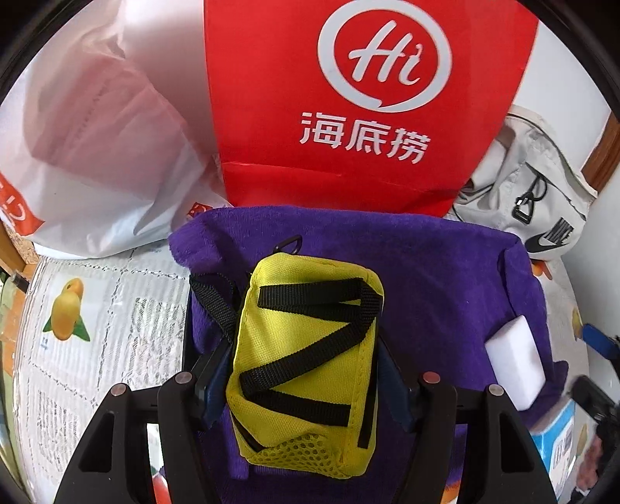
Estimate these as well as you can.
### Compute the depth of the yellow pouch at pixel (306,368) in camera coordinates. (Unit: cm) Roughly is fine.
9 centimeters.

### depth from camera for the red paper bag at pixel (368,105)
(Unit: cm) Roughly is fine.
Close to 13 centimeters.

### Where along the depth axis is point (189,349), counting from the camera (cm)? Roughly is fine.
I'd say 12 centimeters.

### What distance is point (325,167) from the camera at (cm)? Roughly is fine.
I'd estimate 17 centimeters.

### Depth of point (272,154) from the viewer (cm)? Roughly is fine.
Depth: 17 centimeters.

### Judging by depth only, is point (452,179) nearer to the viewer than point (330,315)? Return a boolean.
false

